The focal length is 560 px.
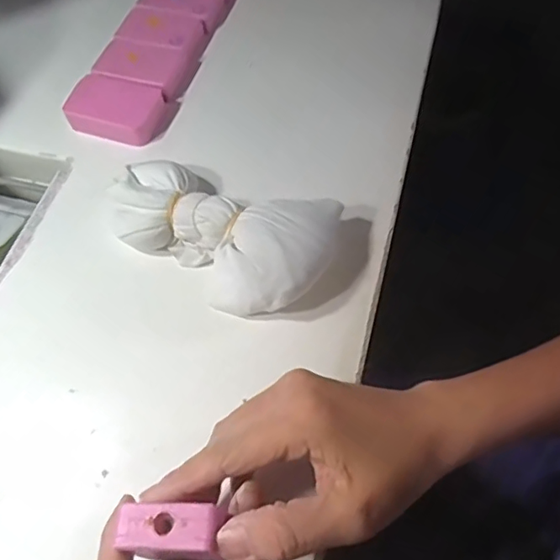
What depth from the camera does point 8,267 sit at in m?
0.40

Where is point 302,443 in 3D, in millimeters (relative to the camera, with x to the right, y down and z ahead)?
(10, 71, 240)

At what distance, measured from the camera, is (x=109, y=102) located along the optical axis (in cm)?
44.6

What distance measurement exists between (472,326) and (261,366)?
108.6 cm

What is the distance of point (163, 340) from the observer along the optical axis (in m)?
0.37

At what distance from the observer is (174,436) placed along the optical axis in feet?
1.09

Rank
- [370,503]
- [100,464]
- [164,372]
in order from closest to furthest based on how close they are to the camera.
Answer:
[370,503]
[100,464]
[164,372]

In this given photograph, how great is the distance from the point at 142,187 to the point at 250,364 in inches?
5.83

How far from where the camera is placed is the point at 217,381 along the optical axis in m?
0.35

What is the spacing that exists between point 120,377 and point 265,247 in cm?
12.5

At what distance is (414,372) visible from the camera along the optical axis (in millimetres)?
1425

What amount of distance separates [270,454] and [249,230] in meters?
0.15

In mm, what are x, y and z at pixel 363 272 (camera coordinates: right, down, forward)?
(57, -5, 379)

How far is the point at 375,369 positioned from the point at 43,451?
1.17 metres

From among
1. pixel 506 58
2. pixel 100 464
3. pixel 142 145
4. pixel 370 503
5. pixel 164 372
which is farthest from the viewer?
pixel 506 58

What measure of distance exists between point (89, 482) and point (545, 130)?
4.198ft

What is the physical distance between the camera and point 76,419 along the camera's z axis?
34.1 cm

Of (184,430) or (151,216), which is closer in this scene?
(184,430)

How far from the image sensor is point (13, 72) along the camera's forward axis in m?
0.50

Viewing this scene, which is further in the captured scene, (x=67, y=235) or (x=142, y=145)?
(x=142, y=145)

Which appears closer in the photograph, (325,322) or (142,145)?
(325,322)

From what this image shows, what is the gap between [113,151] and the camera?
443mm

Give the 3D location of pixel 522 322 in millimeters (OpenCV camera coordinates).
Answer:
(556, 97, 1276)
